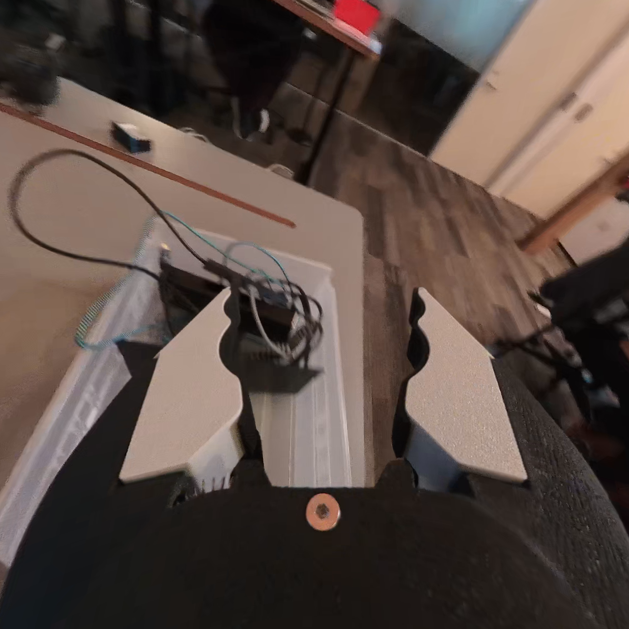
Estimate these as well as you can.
**Question:** How much distance lies between the spot at (555, 262) and the spot at (483, 214), point to point, in metres?
**Answer:** 0.99 m

**Question:** Need to know the nearer one: the spot at (424, 547) or the spot at (288, 392).
**Answer:** The spot at (424, 547)

**Question:** From the camera's point of view, is the spot at (389, 252) more than 3 m away?
**Answer:** No

**Question:** I'm checking: the spot at (528, 37) further than 1 m from the camera?
**Answer:** Yes

